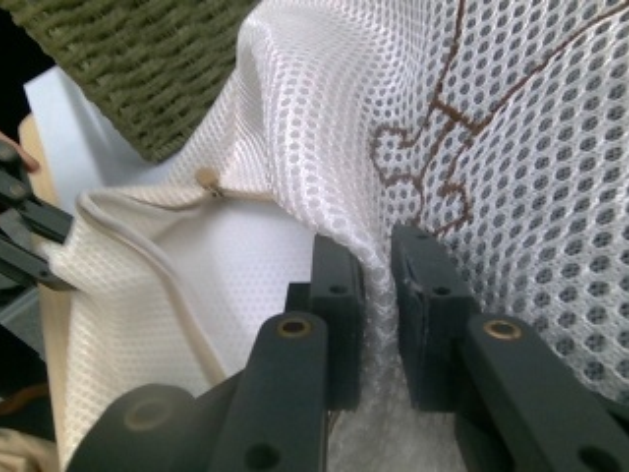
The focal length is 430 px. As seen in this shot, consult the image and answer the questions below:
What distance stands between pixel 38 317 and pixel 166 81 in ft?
4.074

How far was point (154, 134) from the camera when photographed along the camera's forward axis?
10.87 inches

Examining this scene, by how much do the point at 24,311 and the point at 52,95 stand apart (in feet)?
3.629

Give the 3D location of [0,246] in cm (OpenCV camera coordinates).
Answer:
(-14.8, 0.5, 20.8)

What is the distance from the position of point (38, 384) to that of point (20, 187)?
0.382 meters

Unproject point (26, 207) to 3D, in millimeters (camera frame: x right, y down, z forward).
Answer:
(-146, -14, 222)

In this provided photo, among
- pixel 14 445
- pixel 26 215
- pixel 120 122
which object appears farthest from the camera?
pixel 14 445

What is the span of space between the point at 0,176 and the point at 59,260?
58mm

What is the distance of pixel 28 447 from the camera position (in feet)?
1.082

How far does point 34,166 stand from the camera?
240mm

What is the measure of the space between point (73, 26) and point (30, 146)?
0.206 m

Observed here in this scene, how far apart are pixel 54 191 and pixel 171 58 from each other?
0.460 ft

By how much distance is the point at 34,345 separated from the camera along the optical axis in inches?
46.48

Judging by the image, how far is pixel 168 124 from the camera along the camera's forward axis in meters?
0.277

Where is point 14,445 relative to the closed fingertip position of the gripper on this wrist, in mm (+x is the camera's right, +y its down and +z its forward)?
(-241, 153, 221)

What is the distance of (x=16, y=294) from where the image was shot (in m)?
1.331

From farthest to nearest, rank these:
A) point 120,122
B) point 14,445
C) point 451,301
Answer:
point 14,445
point 120,122
point 451,301

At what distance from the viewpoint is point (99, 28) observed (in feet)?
0.760

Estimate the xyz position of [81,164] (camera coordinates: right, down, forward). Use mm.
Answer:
(-172, -53, 322)

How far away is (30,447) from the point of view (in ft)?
1.082

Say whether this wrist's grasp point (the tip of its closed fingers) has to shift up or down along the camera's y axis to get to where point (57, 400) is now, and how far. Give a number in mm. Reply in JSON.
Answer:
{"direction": "down", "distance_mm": 81}

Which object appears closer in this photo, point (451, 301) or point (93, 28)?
point (451, 301)

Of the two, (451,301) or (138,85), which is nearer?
(451,301)

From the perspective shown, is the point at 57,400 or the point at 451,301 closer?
the point at 451,301

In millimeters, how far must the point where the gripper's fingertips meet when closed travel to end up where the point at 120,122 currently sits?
213

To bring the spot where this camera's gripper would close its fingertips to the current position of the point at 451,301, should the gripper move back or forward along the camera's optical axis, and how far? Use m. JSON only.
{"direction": "back", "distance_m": 0.039}

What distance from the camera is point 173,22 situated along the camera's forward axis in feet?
0.814
